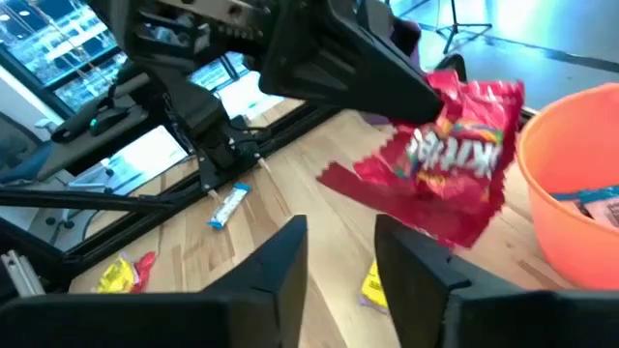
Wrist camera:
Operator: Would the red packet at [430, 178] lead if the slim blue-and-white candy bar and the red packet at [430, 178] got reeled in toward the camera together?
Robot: yes
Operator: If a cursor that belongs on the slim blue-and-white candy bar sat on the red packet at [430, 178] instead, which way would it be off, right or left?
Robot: right
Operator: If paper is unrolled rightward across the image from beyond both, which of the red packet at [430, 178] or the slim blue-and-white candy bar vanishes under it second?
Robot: the red packet
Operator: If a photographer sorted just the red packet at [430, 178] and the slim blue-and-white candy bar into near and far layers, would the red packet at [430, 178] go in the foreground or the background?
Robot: the foreground
